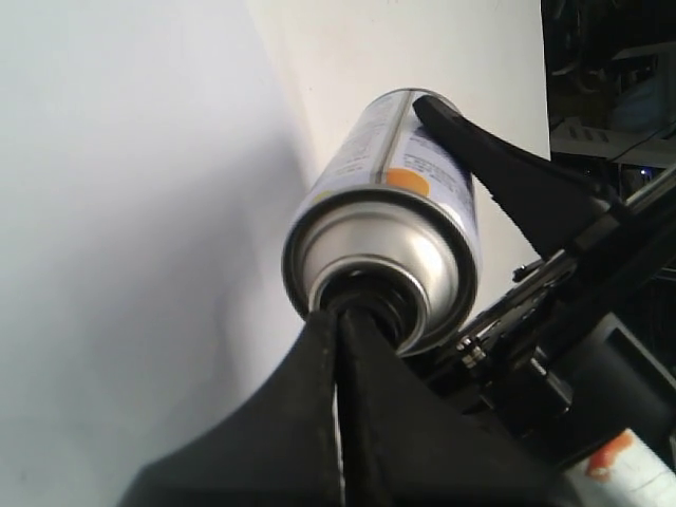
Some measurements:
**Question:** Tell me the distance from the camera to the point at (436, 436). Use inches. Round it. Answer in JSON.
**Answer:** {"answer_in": 3}

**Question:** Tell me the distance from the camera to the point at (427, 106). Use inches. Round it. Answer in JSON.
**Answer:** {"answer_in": 7}

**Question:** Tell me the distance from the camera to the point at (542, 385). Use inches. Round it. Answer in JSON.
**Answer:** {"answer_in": 6}

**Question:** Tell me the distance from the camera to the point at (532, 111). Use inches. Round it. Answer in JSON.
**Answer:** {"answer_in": 23}

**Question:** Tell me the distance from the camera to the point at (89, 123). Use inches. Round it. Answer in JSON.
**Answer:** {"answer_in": 8}

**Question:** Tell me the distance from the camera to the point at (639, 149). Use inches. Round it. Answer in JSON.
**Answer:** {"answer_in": 86}

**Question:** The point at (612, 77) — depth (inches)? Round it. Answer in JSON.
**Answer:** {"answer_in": 109}

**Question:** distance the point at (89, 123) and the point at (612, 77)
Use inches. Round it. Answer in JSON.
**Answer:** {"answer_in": 122}

